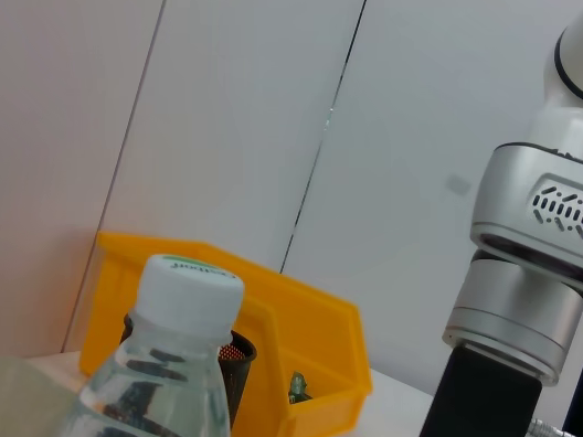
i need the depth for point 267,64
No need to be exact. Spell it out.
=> Thirty inches
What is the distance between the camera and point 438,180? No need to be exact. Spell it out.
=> Thirty-five inches
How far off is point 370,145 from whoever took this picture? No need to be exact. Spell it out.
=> Thirty-seven inches
